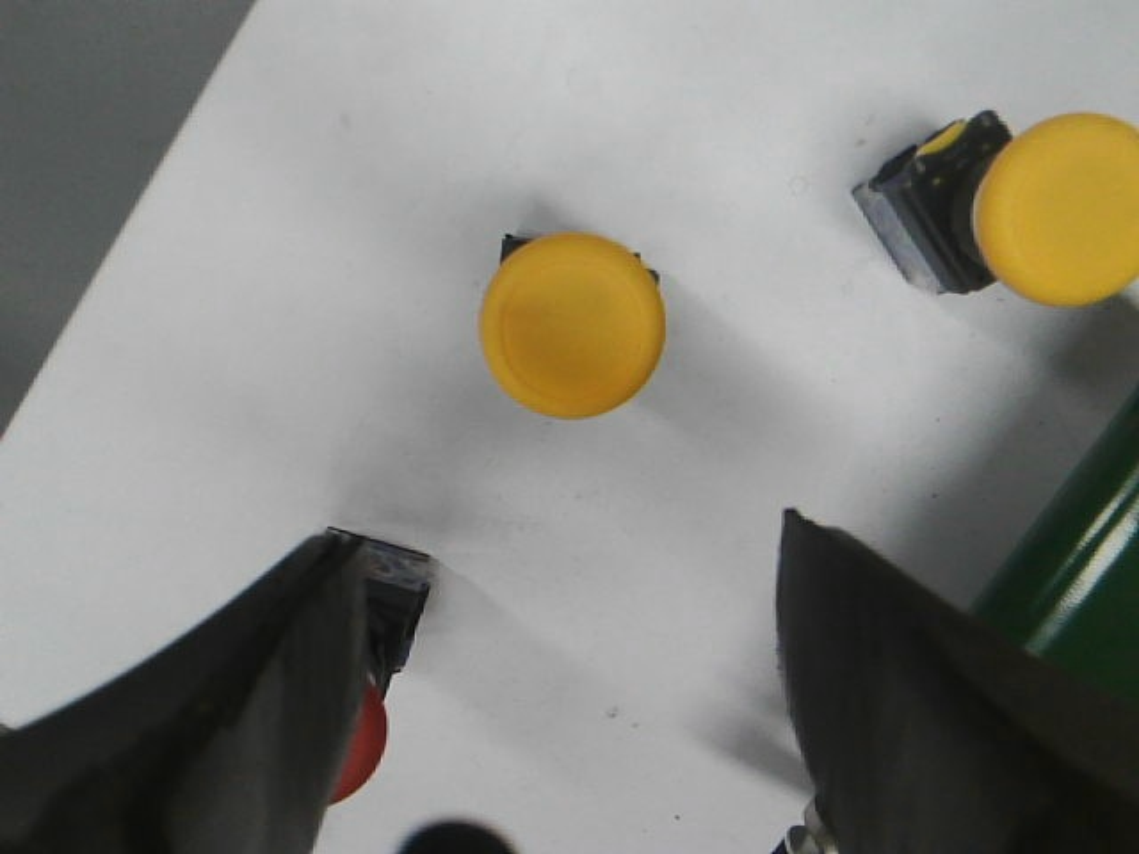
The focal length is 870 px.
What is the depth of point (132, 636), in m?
0.27
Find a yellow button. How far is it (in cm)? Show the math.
Position in the image: (572, 328)
Edges: (573, 233), (573, 417)
Span in the image = 417 - 233 = 184 px
Real span: about 3.7 cm
Depth = focal length * real span / span in the image = 870 * 3.7 / 184 = 17.5 cm
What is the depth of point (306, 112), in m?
0.24
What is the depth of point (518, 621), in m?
0.27
